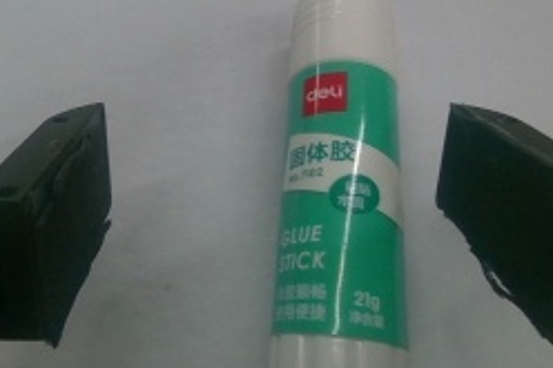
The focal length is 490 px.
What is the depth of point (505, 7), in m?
0.150
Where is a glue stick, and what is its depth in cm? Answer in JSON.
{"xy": [337, 324], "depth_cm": 8.0}
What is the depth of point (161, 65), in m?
0.135
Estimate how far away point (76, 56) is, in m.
0.136
